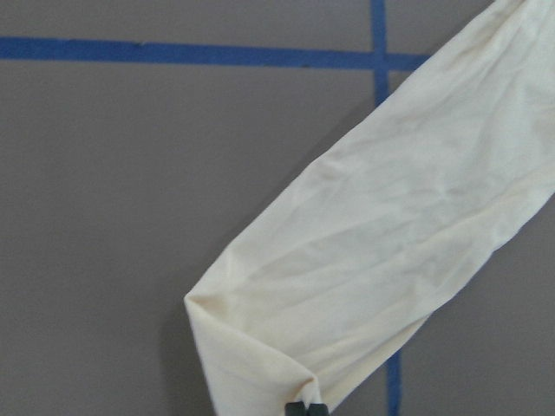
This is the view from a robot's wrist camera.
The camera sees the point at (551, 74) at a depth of 27.5 cm.
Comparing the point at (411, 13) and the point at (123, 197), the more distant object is the point at (411, 13).
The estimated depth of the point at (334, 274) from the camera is 22.2 cm.
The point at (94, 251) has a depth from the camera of 18.9 cm.
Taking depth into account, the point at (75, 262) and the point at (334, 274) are 13.0 cm apart.
